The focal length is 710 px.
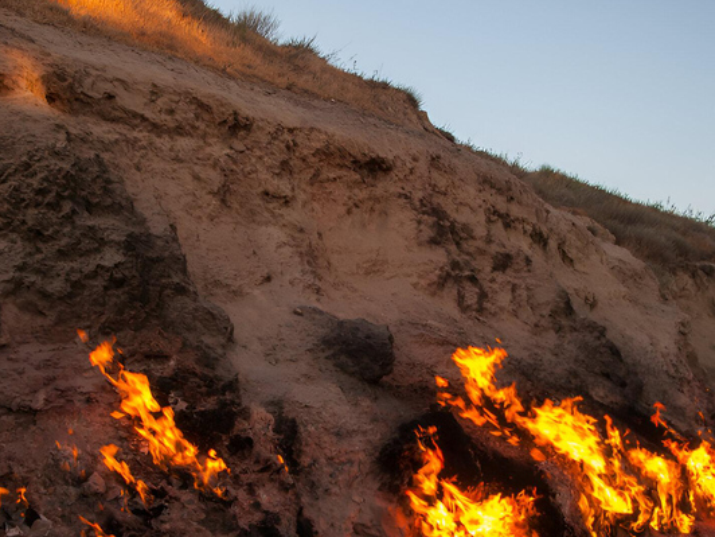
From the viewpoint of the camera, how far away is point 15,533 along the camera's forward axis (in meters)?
3.98

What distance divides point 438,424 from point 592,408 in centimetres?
201

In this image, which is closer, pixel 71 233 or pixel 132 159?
pixel 71 233

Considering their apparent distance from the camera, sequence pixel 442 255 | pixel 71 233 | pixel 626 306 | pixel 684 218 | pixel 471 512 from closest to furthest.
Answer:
pixel 71 233, pixel 471 512, pixel 442 255, pixel 626 306, pixel 684 218

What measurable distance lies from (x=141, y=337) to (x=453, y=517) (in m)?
2.94

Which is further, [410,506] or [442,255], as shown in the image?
[442,255]

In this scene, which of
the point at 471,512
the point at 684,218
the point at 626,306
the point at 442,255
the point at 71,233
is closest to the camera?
the point at 71,233

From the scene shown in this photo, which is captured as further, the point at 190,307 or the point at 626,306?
the point at 626,306

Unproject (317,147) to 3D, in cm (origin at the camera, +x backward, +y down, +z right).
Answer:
(-770, -131, -43)

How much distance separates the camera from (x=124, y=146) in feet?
20.7

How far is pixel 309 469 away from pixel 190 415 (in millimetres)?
1063

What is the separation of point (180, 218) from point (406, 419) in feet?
8.75

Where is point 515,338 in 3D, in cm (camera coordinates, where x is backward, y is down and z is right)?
(-751, 74, 168)

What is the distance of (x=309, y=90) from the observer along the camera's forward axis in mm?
9220

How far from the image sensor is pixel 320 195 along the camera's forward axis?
7.63 metres

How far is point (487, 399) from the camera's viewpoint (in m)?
6.57

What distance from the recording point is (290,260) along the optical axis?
22.4ft

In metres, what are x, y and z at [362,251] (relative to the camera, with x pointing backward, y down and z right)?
(-7.56, -0.19, 0.05)

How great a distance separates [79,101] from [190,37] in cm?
286

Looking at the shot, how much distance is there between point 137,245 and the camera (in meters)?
5.33

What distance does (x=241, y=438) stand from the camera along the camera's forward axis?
5.10 m

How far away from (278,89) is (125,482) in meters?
5.52

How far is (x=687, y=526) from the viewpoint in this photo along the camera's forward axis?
7409 mm
